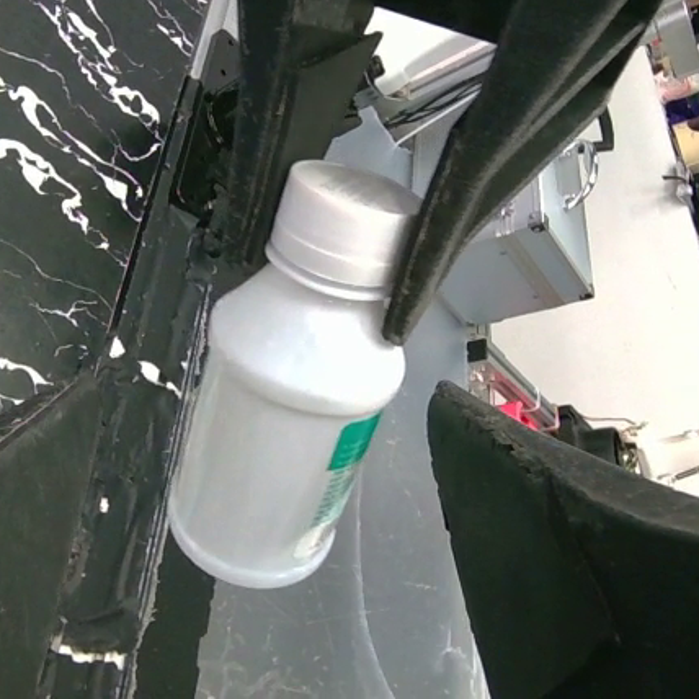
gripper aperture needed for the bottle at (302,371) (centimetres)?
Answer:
about 4.0 centimeters
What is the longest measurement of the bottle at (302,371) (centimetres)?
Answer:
about 10.0 centimeters
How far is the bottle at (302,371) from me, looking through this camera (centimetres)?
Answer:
about 12.7 centimeters
